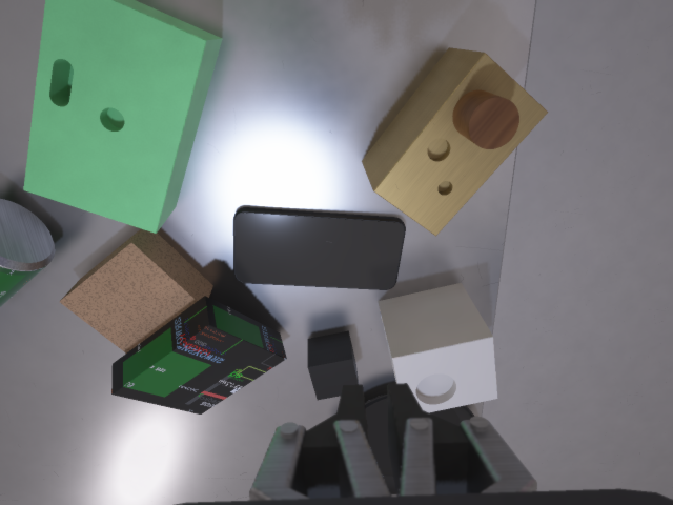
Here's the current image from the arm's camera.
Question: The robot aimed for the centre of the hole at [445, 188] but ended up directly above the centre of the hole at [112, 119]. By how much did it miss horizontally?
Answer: About 0.211 m.

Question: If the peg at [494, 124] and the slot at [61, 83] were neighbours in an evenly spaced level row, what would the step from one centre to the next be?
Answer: About 0.245 m.

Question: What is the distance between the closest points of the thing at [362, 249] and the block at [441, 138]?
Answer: About 0.019 m.

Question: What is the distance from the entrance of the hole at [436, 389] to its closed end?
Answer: About 0.008 m.

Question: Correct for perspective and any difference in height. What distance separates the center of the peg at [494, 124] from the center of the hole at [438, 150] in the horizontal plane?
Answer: About 0.029 m.

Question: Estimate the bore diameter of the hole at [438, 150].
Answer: About 0.014 m.

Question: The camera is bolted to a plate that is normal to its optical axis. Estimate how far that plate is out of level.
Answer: About 27 degrees.

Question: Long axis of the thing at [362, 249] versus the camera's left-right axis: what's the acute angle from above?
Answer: About 5 degrees.

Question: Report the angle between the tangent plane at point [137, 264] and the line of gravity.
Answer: About 90 degrees.

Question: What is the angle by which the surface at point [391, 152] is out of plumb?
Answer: About 0 degrees.

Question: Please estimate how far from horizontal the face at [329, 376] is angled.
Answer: About 0 degrees.

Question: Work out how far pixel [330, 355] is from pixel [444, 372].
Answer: About 0.102 m.

